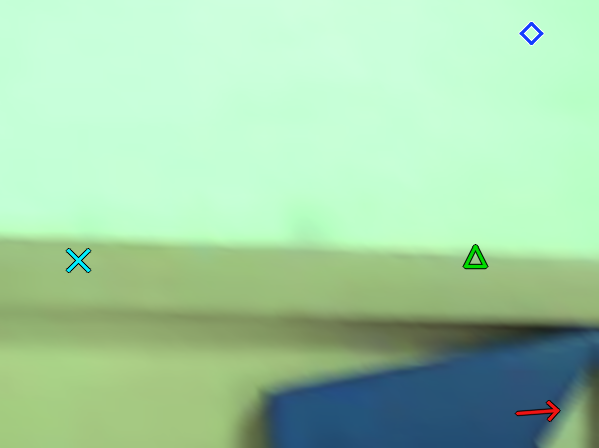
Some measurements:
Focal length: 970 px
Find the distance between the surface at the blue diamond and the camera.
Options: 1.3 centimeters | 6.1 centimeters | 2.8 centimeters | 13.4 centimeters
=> 13.4 centimeters
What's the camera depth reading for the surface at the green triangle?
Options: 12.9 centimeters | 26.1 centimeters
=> 12.9 centimeters
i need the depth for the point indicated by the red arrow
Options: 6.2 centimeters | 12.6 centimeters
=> 12.6 centimeters
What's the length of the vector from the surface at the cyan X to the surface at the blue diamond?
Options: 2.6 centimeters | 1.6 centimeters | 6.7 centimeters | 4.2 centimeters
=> 6.7 centimeters
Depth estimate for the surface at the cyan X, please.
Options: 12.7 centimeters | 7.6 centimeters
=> 12.7 centimeters
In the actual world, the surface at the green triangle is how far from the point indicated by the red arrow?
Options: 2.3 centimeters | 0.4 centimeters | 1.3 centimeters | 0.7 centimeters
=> 2.3 centimeters
